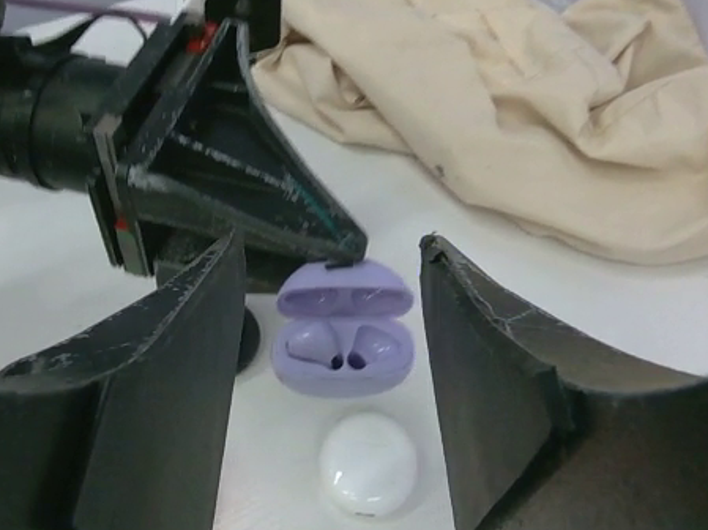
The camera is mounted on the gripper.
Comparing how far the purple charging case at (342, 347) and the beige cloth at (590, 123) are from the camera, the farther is the beige cloth.
